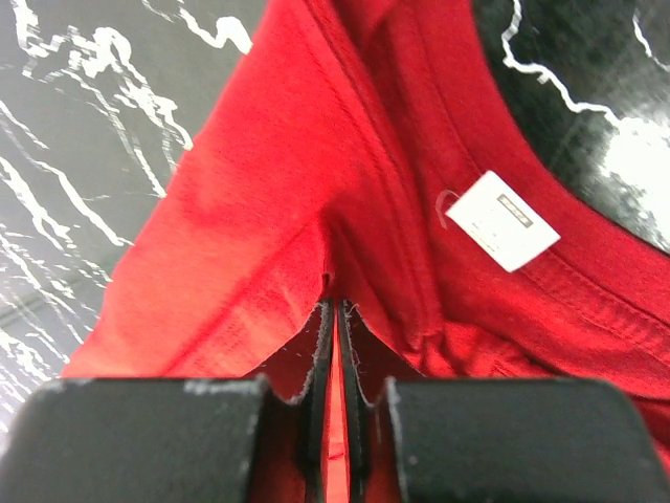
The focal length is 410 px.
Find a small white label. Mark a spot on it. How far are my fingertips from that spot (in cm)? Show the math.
Where the fingertips would meet: at (334, 309), depth: about 14.9 cm
Small white label: at (489, 212), depth: about 11.8 cm
Ahead = object depth - fingertip depth = 11.8 - 14.9 = -3.1 cm
Right of the fingertips: about 4.5 cm
Down from the fingertips: about -3.2 cm
Total distance = sqrt(ahead^2 + right^2 + down^2) = sqrt((-3.1)^2 + 4.5^2 + (-3.2)^2) = 6.3 cm
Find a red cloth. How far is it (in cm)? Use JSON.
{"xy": [361, 109], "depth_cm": 12.2}
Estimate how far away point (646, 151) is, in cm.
10.3
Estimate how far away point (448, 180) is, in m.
0.125
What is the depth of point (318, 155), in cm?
13.7
